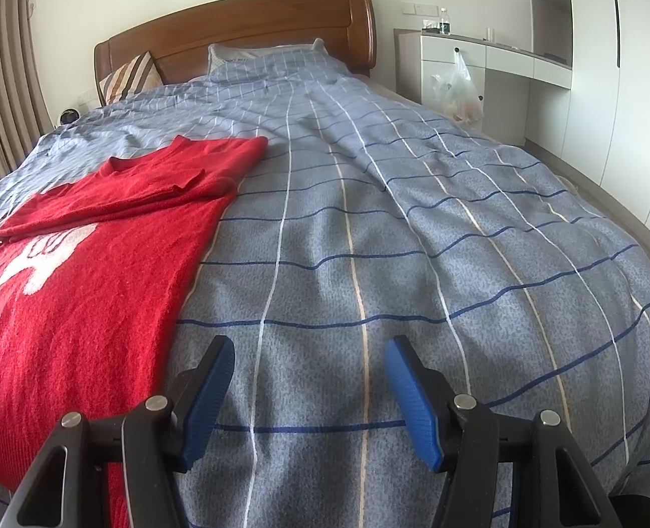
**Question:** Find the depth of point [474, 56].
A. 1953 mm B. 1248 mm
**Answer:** B. 1248 mm

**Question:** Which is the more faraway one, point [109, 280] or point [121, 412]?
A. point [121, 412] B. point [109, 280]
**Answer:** B. point [109, 280]

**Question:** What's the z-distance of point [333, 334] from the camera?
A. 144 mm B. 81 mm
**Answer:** A. 144 mm

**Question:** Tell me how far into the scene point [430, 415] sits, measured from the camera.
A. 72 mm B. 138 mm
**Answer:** A. 72 mm

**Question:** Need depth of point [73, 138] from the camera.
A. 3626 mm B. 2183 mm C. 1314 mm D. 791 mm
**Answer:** D. 791 mm

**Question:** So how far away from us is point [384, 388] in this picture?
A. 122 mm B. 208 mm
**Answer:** A. 122 mm

